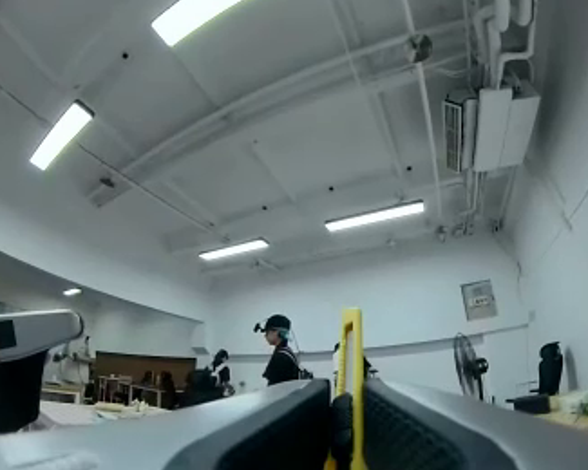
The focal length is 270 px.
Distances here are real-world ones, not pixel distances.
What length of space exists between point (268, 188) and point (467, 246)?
3254 mm

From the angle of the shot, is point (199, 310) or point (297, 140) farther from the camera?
point (199, 310)

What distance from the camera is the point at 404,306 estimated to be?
4.01 metres

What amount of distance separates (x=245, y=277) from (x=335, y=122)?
392.2 centimetres

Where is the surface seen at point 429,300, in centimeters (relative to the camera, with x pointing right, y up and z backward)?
(210.1, -104.6, -384.0)

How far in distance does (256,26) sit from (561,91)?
2547 mm

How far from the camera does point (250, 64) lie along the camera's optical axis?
228.6 centimetres

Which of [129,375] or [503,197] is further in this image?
[129,375]

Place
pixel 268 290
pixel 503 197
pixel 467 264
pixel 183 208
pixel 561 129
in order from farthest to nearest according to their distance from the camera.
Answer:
pixel 268 290
pixel 183 208
pixel 467 264
pixel 503 197
pixel 561 129

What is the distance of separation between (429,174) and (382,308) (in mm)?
2249

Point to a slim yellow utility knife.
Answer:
(348, 396)

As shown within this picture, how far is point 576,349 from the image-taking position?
169.9cm

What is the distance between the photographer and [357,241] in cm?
461.5

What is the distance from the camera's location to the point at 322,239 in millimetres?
4650

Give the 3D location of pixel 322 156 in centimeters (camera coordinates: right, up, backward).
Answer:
(33.0, 94.5, -318.9)

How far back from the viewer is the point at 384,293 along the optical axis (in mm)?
4241

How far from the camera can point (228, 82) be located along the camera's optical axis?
245.7 cm

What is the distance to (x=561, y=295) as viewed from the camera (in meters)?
1.99
